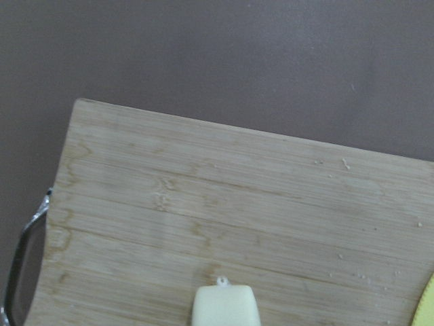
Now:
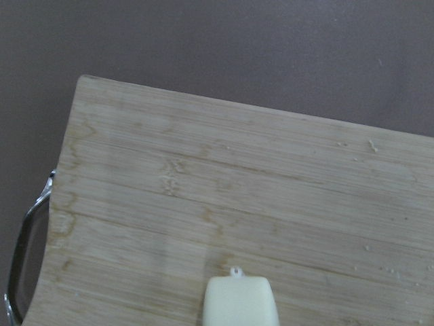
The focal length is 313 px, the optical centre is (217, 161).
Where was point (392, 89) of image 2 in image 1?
[362, 112]
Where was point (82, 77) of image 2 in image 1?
[78, 100]
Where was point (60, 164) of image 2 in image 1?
[57, 182]
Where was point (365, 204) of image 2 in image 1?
[338, 217]
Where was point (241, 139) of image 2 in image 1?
[227, 158]
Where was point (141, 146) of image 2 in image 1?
[134, 165]
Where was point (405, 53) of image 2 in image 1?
[373, 79]
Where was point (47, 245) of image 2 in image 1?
[44, 259]
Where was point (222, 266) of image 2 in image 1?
[210, 276]
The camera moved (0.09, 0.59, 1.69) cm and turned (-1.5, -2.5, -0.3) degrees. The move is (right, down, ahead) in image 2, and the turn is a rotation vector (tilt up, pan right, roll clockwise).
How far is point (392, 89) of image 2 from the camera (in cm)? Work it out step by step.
Same point in image 1: (362, 112)
Lens distortion: small
With the camera's turn undone = (362, 112) rotated by (1.5, 2.5, 0.3) degrees = (380, 103)
Parallax in y = 103 − 89 = 14 px
Pixels from centre = 103 − 161 = -58 px
Depth = (focal length × move down − pixels from centre × move ahead) ÷ parallax = (313 × 0.59 − (-58) × 1.69) ÷ 14 = (184.67 − (-98.02)) ÷ 14 = 282.69 ÷ 14 = 20.2 cm
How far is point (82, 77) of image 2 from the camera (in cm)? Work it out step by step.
Same point in image 1: (78, 100)
Lens distortion: small
With the camera's turn undone = (78, 100) rotated by (1.5, 2.5, 0.3) degrees = (94, 92)
Parallax in y = 92 − 77 = 15 px
Pixels from centre = 92 − 161 = -69 px
Depth = (focal length × move down − pixels from centre × move ahead) ÷ parallax = (313 × 0.59 − (-69) × 1.69) ÷ 15 = (184.67 − (-116.61)) ÷ 15 = 301.28 ÷ 15 = 20.1 cm
